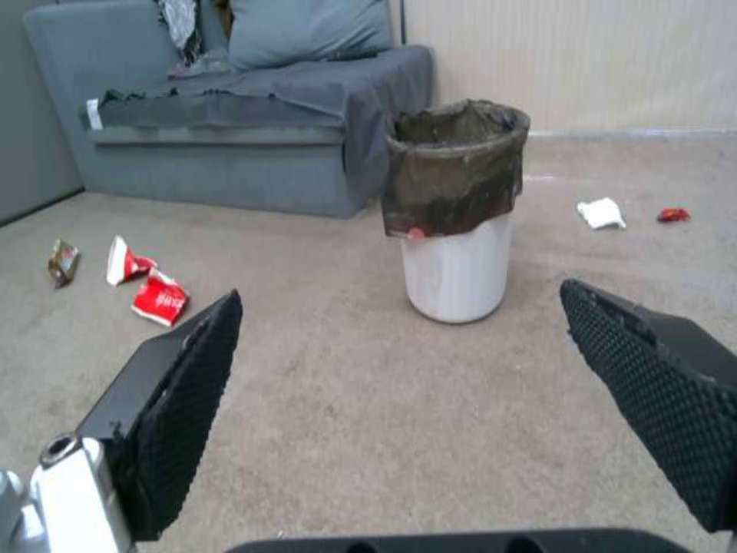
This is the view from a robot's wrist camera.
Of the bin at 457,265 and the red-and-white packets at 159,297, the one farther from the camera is the red-and-white packets.
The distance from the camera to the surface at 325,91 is 0.99 metres.
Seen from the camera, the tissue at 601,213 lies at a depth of 0.93 metres.
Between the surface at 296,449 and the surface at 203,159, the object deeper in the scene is the surface at 203,159.
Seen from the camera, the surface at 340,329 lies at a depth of 0.73 metres.
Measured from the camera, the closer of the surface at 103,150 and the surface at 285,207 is the surface at 285,207.
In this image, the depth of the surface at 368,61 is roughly 1.28 metres.
